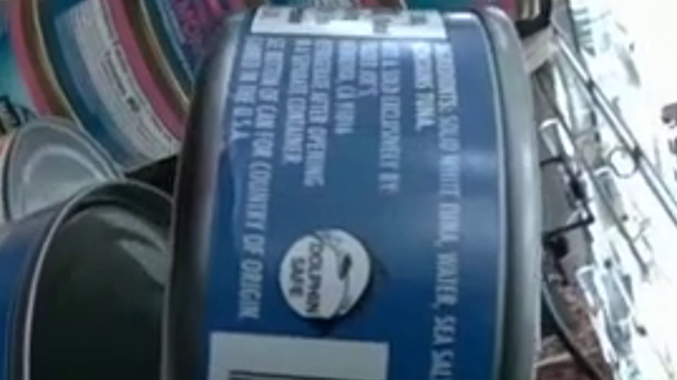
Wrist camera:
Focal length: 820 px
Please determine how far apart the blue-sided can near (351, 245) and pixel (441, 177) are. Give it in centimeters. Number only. 1.1
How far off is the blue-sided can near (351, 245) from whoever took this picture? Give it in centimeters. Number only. 7.8
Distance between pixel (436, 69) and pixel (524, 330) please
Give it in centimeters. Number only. 2.9
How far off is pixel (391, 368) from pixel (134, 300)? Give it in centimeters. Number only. 5.1
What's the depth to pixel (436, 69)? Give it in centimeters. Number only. 8.9
